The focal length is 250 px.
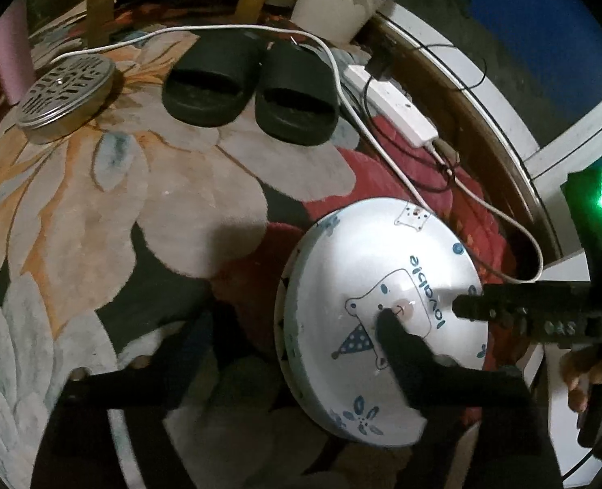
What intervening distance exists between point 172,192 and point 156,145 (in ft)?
0.189

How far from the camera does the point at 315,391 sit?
4.56 inches

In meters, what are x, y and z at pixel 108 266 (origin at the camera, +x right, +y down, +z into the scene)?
(-0.141, 0.016, 0.143)

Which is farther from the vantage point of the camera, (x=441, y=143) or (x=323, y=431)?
(x=441, y=143)

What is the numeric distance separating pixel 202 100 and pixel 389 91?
0.304 m

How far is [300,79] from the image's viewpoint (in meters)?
0.229

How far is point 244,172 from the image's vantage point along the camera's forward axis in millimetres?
214

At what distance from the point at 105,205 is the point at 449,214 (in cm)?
41.2

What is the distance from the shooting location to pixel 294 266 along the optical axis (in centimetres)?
14.3

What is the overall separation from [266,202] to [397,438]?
20.9cm

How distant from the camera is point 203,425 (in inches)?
5.10

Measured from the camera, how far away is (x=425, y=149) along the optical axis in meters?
0.359

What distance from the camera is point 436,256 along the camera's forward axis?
0.206 meters

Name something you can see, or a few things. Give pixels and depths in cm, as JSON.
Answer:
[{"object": "bear plate", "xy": [361, 272], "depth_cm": 18.3}, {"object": "black slippers", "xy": [221, 63], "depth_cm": 19.7}, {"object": "flowered rug", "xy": [94, 218], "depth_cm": 14.8}]

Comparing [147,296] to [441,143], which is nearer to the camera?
[147,296]

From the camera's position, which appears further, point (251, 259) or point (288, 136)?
point (288, 136)

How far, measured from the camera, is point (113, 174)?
0.543ft

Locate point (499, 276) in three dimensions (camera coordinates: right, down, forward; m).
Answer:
(0.237, 0.038, 0.227)
